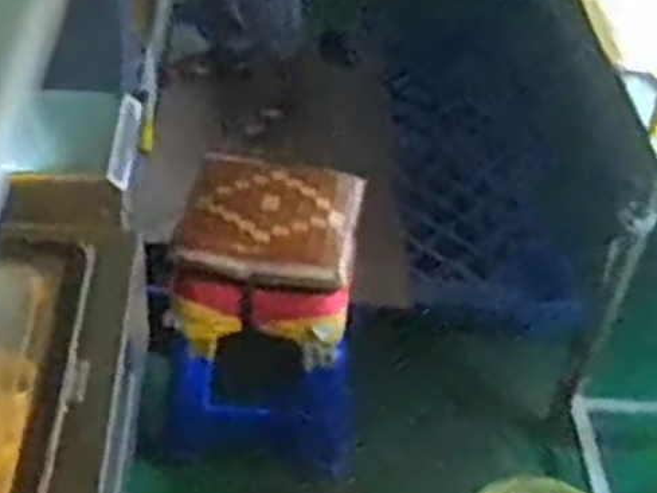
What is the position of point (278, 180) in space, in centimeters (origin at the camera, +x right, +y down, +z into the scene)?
(-9.4, -12.3, 193.9)

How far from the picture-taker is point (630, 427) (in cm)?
202.8

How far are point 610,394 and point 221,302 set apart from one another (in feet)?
2.50

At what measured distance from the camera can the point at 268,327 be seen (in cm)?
190.6

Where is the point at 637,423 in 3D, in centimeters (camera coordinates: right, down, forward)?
(56.6, 32.8, 201.4)

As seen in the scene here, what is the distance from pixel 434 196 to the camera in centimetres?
262.1

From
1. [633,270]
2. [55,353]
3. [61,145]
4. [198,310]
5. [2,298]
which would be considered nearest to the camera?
[55,353]

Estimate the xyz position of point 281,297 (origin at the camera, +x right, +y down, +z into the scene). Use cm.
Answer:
(-8.4, 9.0, 183.3)

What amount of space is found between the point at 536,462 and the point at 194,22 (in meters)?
1.51

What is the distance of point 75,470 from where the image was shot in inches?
37.53

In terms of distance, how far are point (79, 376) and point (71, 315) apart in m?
0.06

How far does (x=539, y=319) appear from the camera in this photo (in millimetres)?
2134

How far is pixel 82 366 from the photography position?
937 mm

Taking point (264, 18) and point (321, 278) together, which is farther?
point (264, 18)

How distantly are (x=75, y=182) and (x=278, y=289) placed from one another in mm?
809

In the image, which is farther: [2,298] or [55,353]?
[2,298]

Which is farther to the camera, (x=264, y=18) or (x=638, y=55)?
(x=264, y=18)

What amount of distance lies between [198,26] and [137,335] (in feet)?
5.56

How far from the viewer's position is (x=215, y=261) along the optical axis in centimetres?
182.6

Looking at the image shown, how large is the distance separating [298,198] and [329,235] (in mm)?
90

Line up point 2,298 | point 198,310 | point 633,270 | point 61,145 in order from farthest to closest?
1. point 198,310
2. point 633,270
3. point 61,145
4. point 2,298

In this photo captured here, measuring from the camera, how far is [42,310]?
944 mm

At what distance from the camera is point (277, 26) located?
2.82 metres
